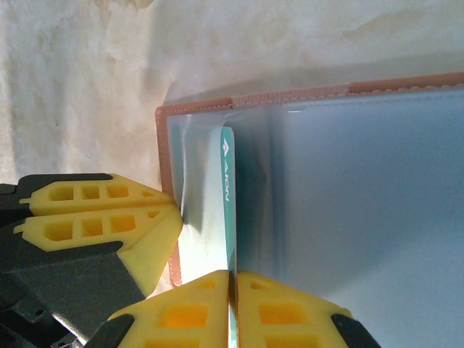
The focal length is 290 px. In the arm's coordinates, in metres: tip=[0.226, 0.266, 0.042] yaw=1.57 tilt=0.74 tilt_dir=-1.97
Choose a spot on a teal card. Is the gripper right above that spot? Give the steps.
Teal card: at (228, 188)
Going straight down, the gripper lands at: (280, 253)
Error right in the picture ~ -0.007 m
Error up in the picture ~ 0.031 m
Picture right, in the arm's axes = (cos(yaw), sin(yaw)) = (cos(1.57), sin(1.57)) = (0.001, 1.000)
Picture up, in the arm's axes = (-sin(yaw), cos(yaw)) = (-1.000, 0.001)
Move = error right * picture right + error up * picture up = -0.007 * (0.001, 1.000) + 0.031 * (-1.000, 0.001) = (-0.031, -0.007) m
Goal = tip + move = (0.226, 0.266) + (-0.031, -0.007) = (0.195, 0.259) m
Length of the move = sqrt((-0.031)**2 + (-0.007)**2) = 0.032 m
Lined up (within 0.02 m)? 0.032 >= 0.02, so no
